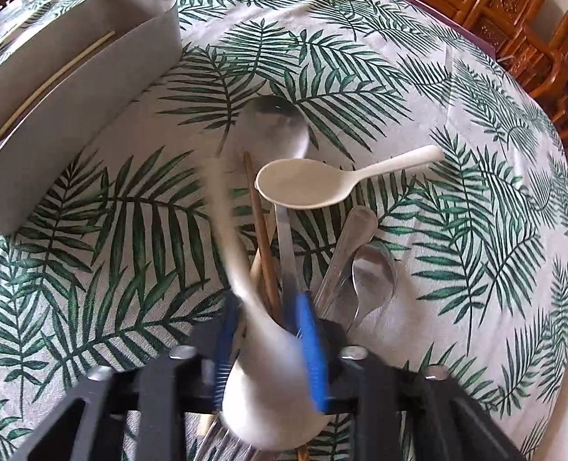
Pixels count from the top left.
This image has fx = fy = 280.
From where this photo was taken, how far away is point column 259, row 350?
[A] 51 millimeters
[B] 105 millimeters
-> [B] 105 millimeters
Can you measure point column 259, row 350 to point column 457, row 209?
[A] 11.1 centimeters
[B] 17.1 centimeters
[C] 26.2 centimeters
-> [B] 17.1 centimeters
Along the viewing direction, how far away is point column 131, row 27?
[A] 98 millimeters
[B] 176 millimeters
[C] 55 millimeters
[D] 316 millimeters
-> [B] 176 millimeters
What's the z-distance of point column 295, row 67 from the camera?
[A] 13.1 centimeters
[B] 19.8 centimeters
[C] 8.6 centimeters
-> [B] 19.8 centimeters
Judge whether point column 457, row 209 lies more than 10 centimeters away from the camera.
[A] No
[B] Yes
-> [B] Yes
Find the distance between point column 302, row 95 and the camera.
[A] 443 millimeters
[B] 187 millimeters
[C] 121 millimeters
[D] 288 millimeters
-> [B] 187 millimeters
